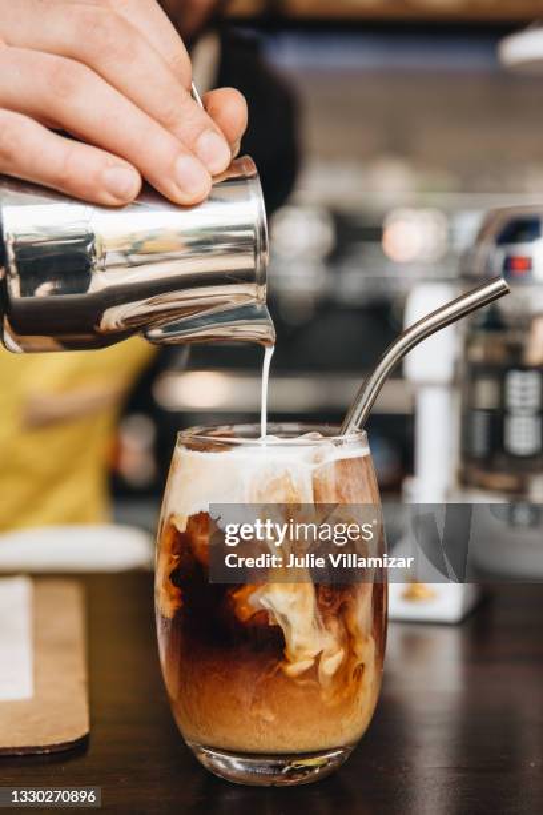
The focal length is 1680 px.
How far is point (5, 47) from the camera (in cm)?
58.6
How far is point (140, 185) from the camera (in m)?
0.574
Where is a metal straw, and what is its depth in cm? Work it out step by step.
Position in the image: (414, 340)
Endpoints: (341, 426), (502, 277)
Size in the image = √((502 − 341)² + (426 − 277)²) = 219 px
Real size ≈ 7.4 cm
Distance from the camera = focal length × real size ÷ size in the image = 1680 × 7.4 ÷ 219 = 56.8 cm
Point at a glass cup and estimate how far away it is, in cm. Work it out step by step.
Position in the image: (268, 633)
Endpoints: (254, 428), (278, 785)
Size in the image = √((278 − 254)² + (785 − 428)²) = 358 px
Real size ≈ 11.8 cm
Distance from the camera = focal length × real size ÷ size in the image = 1680 × 11.8 ÷ 358 = 55.4 cm
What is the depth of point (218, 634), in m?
0.550
